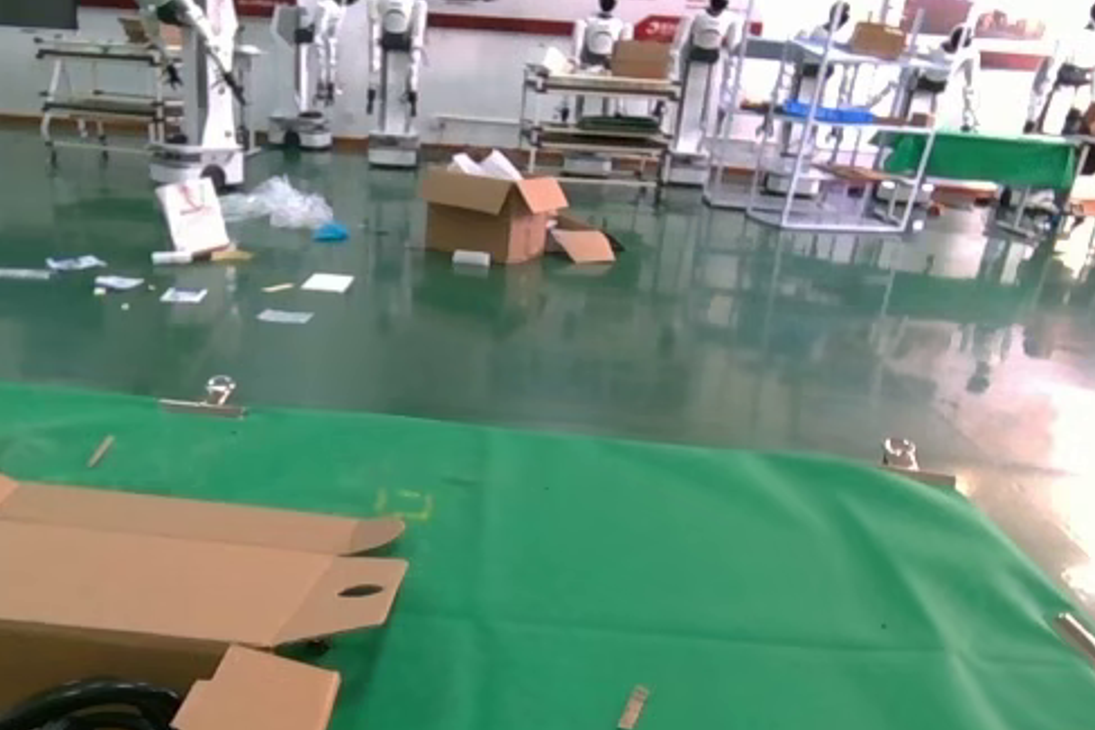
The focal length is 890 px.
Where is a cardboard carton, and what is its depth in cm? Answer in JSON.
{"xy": [489, 216], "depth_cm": 404.0}
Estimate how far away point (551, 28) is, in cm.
553.7
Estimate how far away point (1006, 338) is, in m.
3.506
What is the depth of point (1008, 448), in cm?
257.1
